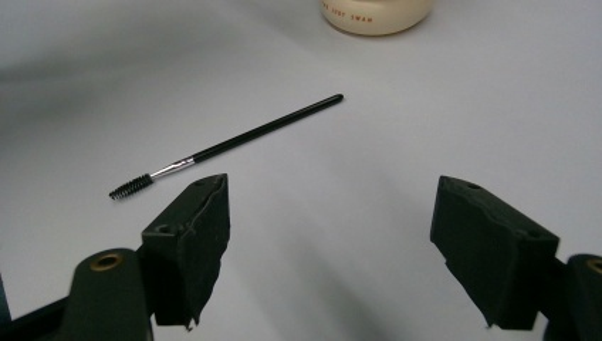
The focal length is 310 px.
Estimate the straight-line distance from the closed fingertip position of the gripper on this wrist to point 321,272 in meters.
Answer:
0.064

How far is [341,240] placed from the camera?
0.166 meters

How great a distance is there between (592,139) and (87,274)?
9.88 inches

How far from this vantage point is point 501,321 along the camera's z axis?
0.071 meters

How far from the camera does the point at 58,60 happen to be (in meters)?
0.313

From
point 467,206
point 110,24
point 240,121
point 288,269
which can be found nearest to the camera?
point 467,206

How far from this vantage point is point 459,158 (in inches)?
7.34

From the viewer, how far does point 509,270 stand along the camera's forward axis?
6.8 centimetres

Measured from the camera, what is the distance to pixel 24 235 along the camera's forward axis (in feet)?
0.636

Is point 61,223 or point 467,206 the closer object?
point 467,206

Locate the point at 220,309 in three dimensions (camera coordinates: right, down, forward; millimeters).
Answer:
(-40, 69, 153)

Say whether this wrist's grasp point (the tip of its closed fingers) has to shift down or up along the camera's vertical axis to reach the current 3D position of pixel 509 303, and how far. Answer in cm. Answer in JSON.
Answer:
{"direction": "down", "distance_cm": 2.4}

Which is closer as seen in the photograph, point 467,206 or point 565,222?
point 467,206

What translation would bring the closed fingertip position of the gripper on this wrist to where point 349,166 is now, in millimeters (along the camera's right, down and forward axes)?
(22, -9, 80)

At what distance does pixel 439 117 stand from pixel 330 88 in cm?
8.1

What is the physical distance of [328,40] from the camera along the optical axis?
273mm

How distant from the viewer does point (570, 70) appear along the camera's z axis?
0.218m

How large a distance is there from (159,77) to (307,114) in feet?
0.483

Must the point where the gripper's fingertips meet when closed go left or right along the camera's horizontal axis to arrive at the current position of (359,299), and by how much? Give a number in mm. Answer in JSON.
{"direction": "right", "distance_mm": 20}

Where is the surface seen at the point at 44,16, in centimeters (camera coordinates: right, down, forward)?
(-31.2, -18.8, 37.5)

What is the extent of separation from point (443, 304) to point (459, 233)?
0.245 feet

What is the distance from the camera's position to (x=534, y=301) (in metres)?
0.068

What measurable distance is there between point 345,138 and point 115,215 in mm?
156

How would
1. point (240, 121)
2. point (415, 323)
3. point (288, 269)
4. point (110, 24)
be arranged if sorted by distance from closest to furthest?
1. point (415, 323)
2. point (288, 269)
3. point (240, 121)
4. point (110, 24)

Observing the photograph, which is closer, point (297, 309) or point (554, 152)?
point (297, 309)

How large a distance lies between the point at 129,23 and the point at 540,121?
0.396m

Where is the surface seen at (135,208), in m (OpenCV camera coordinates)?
(-0.105, 0.024, 0.195)
